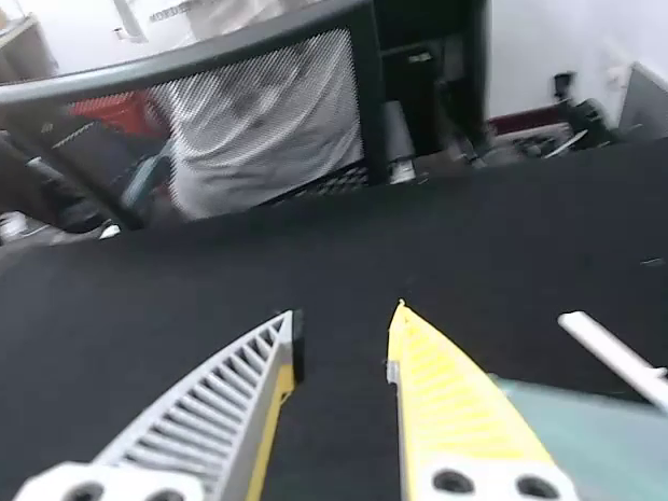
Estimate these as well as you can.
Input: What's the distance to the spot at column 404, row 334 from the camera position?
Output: Approximately 4.8 inches.
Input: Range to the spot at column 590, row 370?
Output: 13.4 inches.
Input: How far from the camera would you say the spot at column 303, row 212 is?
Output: Around 20.8 inches.
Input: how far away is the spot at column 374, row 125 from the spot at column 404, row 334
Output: About 22.4 inches apart.
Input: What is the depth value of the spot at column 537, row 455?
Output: It's roughly 3.2 inches from the lens.
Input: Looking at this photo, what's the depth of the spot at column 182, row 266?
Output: It's 19.9 inches away.
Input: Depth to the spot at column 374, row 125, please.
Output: That's 25.9 inches.
